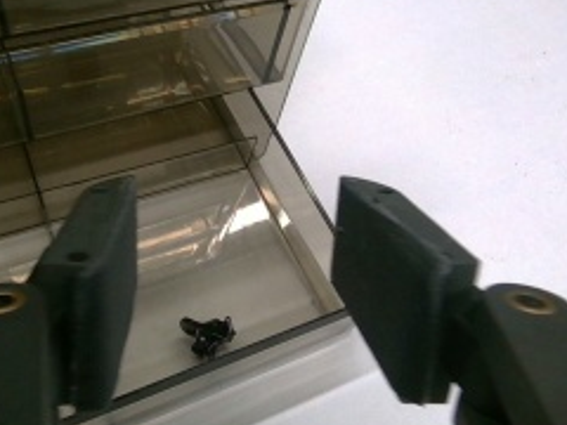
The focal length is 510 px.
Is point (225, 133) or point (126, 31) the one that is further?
point (225, 133)

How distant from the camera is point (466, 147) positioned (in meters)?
0.225

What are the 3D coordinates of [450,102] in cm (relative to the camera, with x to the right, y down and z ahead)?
(7.1, -4.8, 23.9)

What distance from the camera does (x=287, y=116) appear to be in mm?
211

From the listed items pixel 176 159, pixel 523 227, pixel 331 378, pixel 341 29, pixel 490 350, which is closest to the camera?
pixel 490 350

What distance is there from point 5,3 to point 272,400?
0.121 metres

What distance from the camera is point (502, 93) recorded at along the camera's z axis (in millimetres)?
251

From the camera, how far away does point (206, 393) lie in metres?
0.143

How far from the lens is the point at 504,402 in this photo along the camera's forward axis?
0.069 metres

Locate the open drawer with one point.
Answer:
(298,225)

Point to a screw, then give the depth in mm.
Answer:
[211,334], 151 mm

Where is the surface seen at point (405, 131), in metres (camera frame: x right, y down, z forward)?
(0.049, -0.034, 0.222)

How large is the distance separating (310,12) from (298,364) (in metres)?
0.101

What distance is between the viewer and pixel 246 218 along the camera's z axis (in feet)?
0.585

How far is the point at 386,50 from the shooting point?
0.249 metres

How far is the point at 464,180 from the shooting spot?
215mm

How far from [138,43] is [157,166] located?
0.064 meters

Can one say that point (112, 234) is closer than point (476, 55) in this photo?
Yes

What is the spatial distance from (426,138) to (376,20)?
2.96 inches
